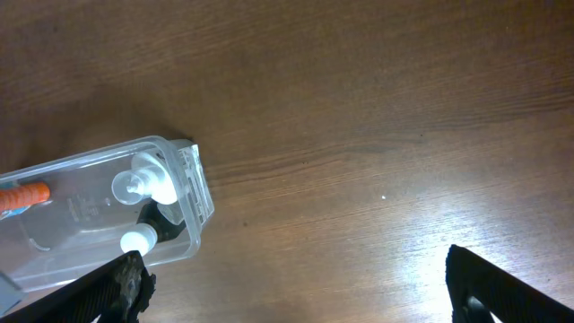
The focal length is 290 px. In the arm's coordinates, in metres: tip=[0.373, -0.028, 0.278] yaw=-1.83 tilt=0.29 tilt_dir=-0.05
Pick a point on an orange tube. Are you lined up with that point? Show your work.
Orange tube: at (29, 194)
Where the gripper would land: (299, 155)
Error right in the picture: about -0.356 m
Error up in the picture: about -0.052 m
Picture right, in the arm's axes = (cos(yaw), sin(yaw)) = (cos(-1.83), sin(-1.83)) = (-0.256, -0.967)
Picture up, in the arm's axes = (-sin(yaw), cos(yaw)) = (0.967, -0.256)
Move = error right * picture right + error up * picture up = -0.356 * (-0.256, -0.967) + (-0.052) * (0.967, -0.256) = (0.041, 0.358) m
New position = tip + move = (0.373, -0.028) + (0.041, 0.358) = (0.414, 0.330) m
Distance to move = sqrt(0.041^2 + 0.358^2) = 0.360 m
Lined up (within 0.02 m)? 0.360 >= 0.02, so no
